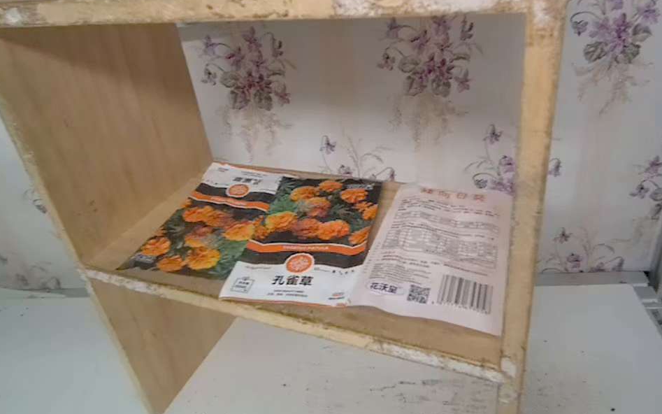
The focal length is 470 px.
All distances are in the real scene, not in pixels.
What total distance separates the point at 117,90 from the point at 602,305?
2.027 ft

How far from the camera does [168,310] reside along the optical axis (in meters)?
0.535

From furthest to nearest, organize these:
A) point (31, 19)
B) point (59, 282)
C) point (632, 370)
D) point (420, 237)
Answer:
point (59, 282), point (632, 370), point (420, 237), point (31, 19)

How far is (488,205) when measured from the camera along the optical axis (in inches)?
16.86

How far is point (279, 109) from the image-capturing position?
2.082 feet

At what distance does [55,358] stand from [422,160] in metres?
0.568

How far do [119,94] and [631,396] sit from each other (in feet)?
1.958

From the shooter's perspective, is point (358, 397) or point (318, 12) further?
point (358, 397)

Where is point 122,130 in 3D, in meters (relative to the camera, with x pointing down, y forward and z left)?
(-0.068, 0.452, 0.196)

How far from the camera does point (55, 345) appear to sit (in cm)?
67.6

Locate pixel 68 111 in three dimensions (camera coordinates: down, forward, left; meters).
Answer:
(-0.074, 0.399, 0.217)

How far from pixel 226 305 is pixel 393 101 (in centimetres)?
36.1

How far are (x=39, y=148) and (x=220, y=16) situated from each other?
228 mm

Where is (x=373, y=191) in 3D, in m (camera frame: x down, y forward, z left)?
(-0.015, 0.473, -0.044)

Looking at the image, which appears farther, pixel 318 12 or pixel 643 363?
pixel 643 363

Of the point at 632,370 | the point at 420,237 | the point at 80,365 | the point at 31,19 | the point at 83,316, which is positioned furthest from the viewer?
the point at 83,316

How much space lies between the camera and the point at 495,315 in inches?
12.73

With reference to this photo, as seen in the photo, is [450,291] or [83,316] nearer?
[450,291]

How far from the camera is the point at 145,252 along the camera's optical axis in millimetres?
431

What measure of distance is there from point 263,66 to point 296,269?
31.7 centimetres

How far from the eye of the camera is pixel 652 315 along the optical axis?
60.1cm

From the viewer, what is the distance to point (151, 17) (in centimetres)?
26.1

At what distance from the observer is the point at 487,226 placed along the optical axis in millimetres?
404
